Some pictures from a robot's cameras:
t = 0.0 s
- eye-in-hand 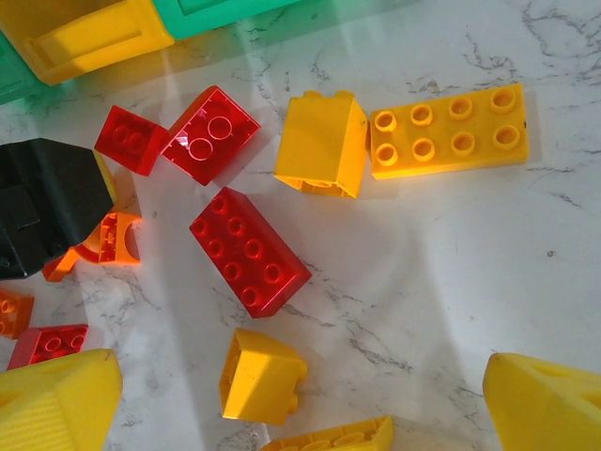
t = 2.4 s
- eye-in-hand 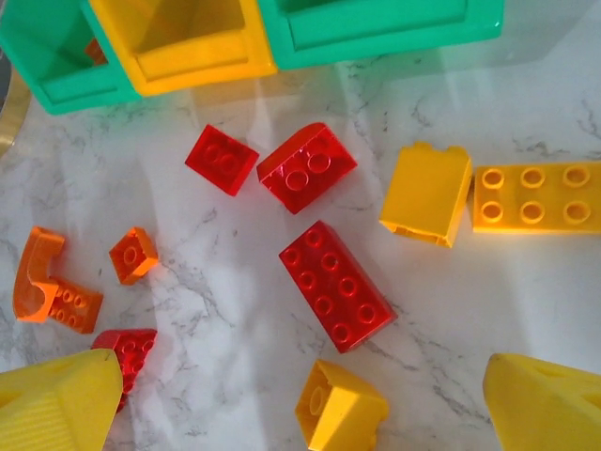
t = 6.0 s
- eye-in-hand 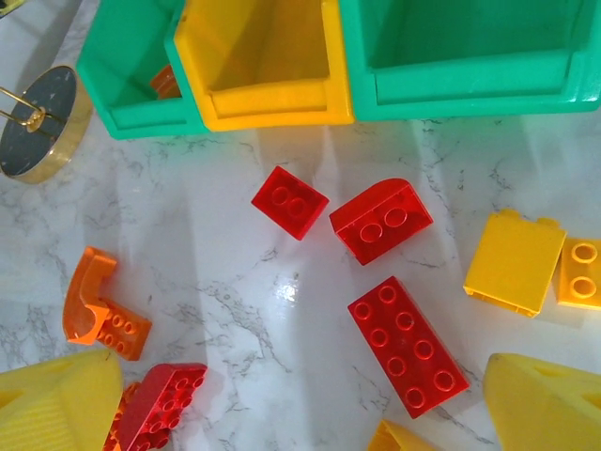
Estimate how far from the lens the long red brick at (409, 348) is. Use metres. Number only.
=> 0.183
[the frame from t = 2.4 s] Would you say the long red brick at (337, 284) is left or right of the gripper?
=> right
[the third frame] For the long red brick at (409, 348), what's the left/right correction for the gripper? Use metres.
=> 0.053 to the right
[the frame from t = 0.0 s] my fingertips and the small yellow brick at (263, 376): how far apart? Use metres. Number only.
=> 0.079
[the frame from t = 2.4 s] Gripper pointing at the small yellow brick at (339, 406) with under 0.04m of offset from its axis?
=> no
